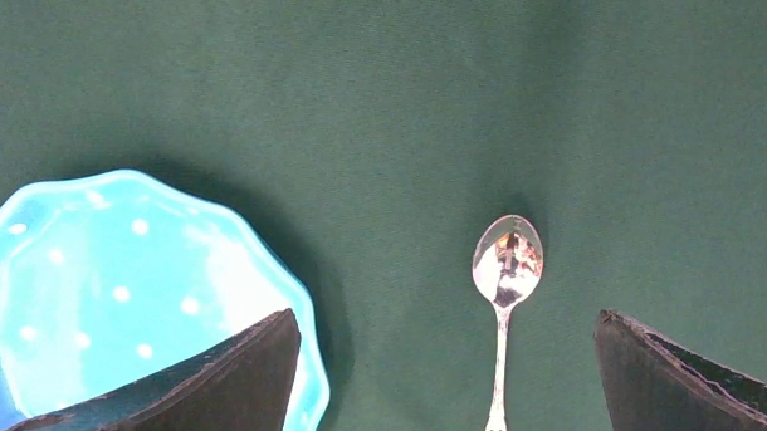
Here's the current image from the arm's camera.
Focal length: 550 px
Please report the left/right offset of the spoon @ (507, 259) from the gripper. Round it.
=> For the spoon @ (507, 259): 3 centimetres to the right.
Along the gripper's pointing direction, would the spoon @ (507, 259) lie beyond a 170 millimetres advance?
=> No
